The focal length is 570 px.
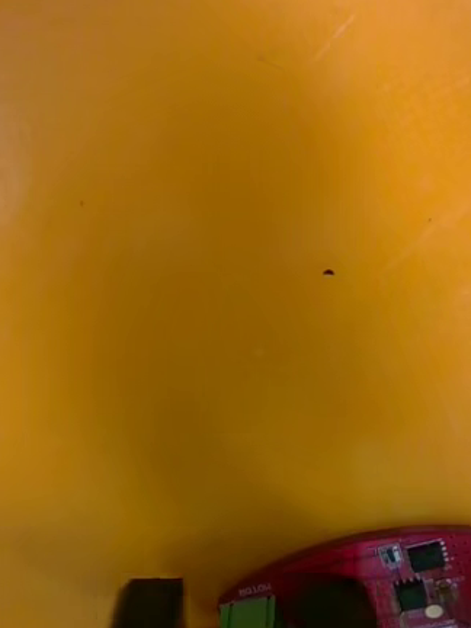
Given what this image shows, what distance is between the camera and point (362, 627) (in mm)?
89

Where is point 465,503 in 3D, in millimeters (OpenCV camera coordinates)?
(39, 32, 96)

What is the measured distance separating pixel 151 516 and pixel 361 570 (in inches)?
1.51

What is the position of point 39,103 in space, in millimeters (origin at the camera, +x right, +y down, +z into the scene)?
(-23, -24, 67)

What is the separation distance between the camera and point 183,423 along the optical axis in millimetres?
88

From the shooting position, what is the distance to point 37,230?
0.074 m

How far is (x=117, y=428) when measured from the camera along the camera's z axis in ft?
0.292

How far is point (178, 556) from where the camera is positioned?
10.2cm

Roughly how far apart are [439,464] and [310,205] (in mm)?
49

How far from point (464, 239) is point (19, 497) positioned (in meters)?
0.081

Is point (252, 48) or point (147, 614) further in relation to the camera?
point (147, 614)

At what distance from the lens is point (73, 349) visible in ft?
0.271

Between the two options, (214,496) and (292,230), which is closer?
(292,230)

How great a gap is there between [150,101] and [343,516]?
73 mm

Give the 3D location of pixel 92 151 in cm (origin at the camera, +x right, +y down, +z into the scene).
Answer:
(-1.7, -2.0, 7.0)

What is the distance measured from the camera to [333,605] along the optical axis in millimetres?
95

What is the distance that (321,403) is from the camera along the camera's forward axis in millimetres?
86

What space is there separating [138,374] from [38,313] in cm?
1.7

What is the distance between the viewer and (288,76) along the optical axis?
6.5 cm

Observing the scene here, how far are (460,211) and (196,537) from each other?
69 mm

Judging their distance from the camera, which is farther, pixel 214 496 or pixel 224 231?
pixel 214 496
